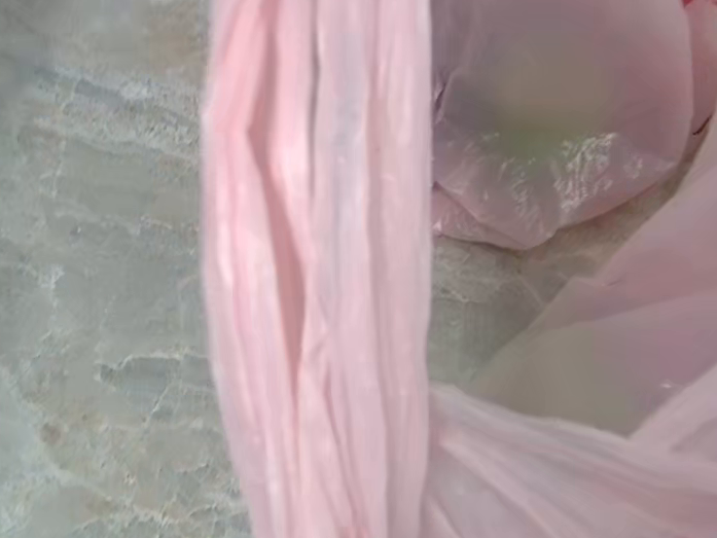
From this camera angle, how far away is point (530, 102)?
0.34 metres

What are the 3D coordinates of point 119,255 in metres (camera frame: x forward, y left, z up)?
(0.342, 0.118, 0.006)

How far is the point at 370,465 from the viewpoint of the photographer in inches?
3.69

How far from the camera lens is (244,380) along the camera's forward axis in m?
0.10

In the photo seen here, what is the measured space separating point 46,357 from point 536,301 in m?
0.24

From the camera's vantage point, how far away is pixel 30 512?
28.2cm

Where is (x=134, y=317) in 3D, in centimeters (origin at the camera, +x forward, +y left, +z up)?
(32.8, 10.6, -2.1)

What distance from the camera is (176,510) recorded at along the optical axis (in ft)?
0.95

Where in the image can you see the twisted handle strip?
(318, 117)

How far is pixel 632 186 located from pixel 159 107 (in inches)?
10.22

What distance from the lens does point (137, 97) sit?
39.1 centimetres

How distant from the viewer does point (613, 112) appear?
0.33 metres

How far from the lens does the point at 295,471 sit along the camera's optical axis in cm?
9.2
